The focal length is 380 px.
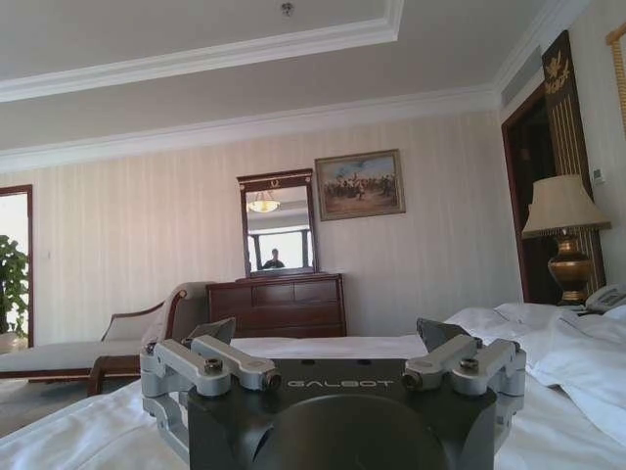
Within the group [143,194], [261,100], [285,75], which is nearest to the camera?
[285,75]

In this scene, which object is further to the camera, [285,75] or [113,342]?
[113,342]

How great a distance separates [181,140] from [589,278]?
11.869ft

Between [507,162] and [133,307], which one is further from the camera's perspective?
[133,307]

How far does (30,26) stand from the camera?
95.88 inches

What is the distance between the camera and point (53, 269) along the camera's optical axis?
398.3 cm

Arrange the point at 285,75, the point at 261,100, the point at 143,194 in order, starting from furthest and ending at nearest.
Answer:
1. the point at 143,194
2. the point at 261,100
3. the point at 285,75

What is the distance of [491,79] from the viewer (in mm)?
3468

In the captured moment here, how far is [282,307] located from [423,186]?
1715 millimetres

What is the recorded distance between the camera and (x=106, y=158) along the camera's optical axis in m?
4.03

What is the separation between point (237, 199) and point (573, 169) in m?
2.77

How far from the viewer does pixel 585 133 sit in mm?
2283

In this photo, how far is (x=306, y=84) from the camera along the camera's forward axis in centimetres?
327.3

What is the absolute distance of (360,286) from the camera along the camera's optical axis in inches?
140.75

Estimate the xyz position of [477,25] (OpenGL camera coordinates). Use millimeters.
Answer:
(1173, 1469, -2655)

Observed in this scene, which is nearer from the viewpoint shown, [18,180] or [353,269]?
[353,269]

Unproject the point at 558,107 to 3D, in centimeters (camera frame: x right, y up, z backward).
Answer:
(163.4, 85.0, -250.2)

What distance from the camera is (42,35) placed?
2.53 meters

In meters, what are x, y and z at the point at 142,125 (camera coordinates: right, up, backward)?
(-1.653, 1.095, -3.771)

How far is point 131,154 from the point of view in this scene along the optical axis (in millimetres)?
3997

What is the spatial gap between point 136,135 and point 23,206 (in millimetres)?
1528

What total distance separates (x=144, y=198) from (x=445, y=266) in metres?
3.05

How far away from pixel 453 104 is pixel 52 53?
3.32 metres
